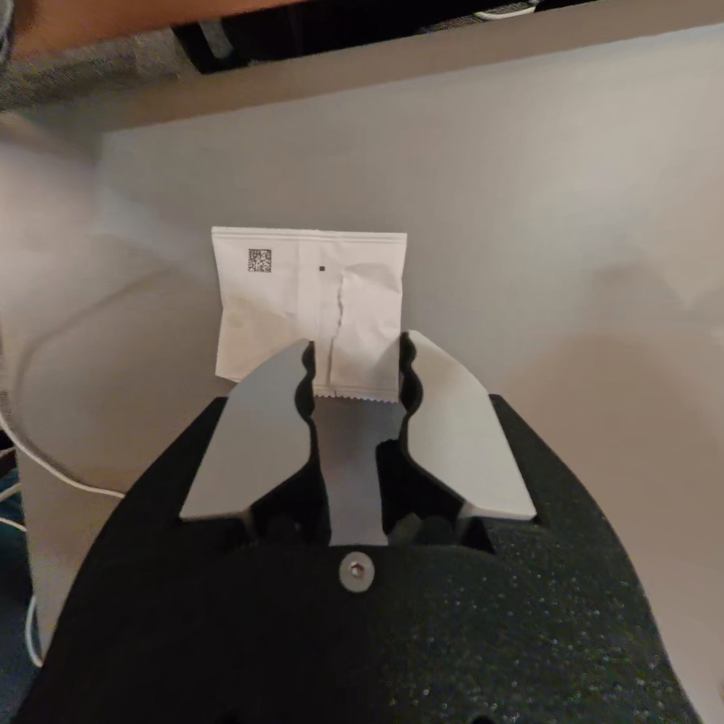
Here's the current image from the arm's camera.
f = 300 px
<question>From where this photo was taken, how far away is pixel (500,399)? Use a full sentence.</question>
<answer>Pixel (500,399) appears at a camera distance of 92 mm.</answer>
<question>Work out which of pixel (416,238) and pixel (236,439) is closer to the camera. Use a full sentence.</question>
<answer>In the comparison between pixel (416,238) and pixel (236,439), the closer to the camera is pixel (236,439).</answer>
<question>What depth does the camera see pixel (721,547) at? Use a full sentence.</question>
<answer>The range from the camera to pixel (721,547) is 135 mm.</answer>
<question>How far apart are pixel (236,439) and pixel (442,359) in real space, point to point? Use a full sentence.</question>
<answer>Measured point to point, pixel (236,439) and pixel (442,359) are 71 mm apart.</answer>
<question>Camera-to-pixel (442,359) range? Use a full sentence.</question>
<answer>Pixel (442,359) appears at a camera distance of 108 mm.</answer>
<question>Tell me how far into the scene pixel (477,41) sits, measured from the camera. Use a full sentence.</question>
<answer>Pixel (477,41) appears at a camera distance of 132 mm.</answer>
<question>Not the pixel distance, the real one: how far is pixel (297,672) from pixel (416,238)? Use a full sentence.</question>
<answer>Pixel (416,238) lies at a distance from pixel (297,672) of about 145 mm.</answer>
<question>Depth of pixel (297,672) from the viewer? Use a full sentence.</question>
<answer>Pixel (297,672) has a depth from the camera of 40 mm.</answer>
